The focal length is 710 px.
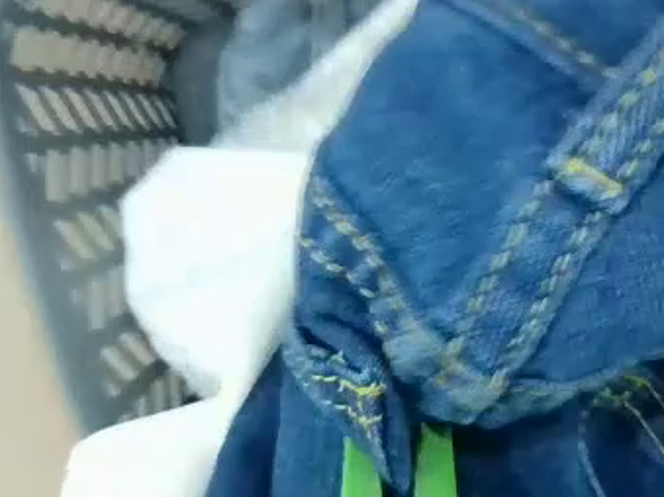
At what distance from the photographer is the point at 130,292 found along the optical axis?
0.199 metres

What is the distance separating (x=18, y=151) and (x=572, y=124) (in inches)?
5.17

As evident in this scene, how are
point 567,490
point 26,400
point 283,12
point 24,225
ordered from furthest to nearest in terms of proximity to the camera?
point 26,400 → point 283,12 → point 24,225 → point 567,490

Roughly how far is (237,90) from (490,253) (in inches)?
6.31

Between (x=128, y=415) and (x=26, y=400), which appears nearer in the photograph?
(x=128, y=415)

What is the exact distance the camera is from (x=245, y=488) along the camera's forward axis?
5.39 inches

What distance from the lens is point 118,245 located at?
20.4 centimetres

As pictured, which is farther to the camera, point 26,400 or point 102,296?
point 26,400

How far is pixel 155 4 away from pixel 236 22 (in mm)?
56

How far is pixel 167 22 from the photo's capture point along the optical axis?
0.781 feet

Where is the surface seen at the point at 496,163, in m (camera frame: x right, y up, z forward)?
(0.024, 0.013, 0.103)

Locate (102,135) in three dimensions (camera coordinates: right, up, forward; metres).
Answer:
(-0.071, 0.035, 0.211)

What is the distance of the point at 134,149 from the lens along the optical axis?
0.756 ft

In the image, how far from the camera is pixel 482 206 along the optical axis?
104mm

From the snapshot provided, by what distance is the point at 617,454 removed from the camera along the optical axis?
4.99 inches

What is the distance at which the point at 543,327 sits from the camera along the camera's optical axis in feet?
0.343

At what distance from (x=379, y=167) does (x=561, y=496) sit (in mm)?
69

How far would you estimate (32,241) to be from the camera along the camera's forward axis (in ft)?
0.537

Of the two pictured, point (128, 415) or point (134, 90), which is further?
point (134, 90)

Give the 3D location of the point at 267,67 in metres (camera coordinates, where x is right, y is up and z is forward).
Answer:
(-0.023, 0.062, 0.240)

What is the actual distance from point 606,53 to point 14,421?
1.022 feet

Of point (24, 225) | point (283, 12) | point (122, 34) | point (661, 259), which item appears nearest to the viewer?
point (661, 259)
